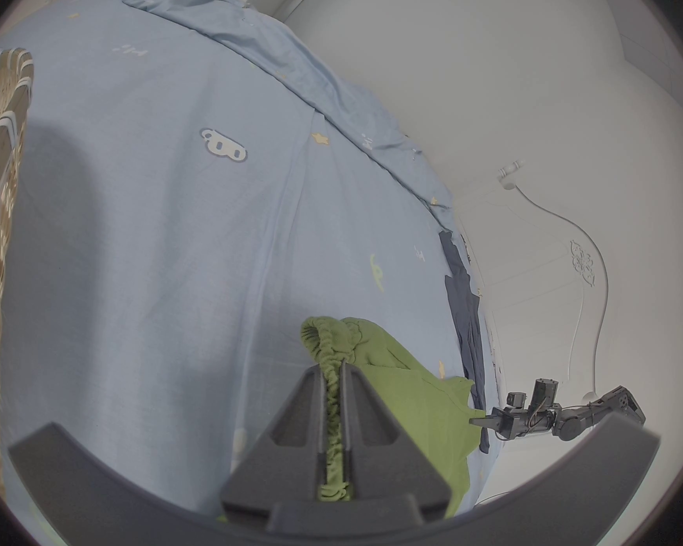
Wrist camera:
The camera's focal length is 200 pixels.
Prompt: please estimate depth for the spot at (447,266)
Response: 59.9 cm.

Prompt: Camera-to-spot at (245,299) range?
Response: 13.3 cm.

Prompt: Taking the spot at (322,382) as the closer one, how much farther is the spot at (435,271)?
Response: 39.8 cm.

Prompt: Which object, the spot at (323,258) or the spot at (440,246), has more distance to the camera?
Response: The spot at (440,246).

